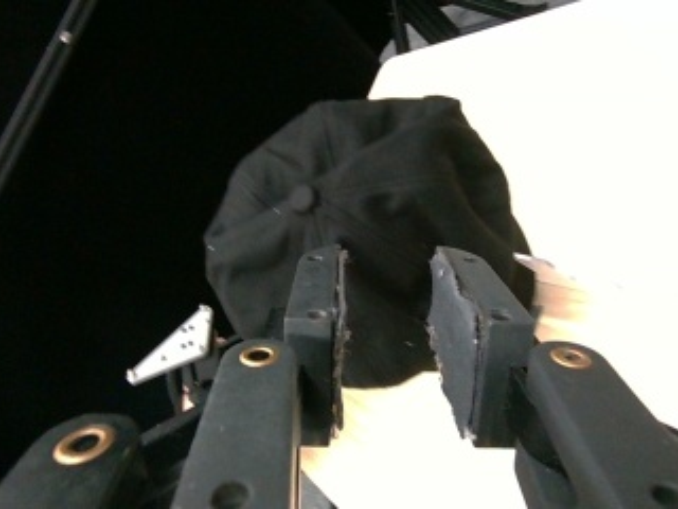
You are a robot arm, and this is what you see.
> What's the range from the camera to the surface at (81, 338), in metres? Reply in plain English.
The z-distance from the camera to the surface at (81, 338) is 1.143 metres.
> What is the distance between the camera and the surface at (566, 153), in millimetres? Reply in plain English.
The camera sees the surface at (566, 153) at a depth of 432 millimetres.
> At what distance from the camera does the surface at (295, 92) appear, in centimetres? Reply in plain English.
Relative to the camera, the surface at (295, 92) sits at a depth of 129.2 centimetres.
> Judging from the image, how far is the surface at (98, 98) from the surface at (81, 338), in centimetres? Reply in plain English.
In the real scene, the surface at (98, 98) and the surface at (81, 338) are separated by 57.5 centimetres, point to point.
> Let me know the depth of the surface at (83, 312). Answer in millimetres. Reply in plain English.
Looking through the camera, the surface at (83, 312) is about 1133 millimetres away.
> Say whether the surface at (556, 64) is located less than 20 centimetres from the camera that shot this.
No
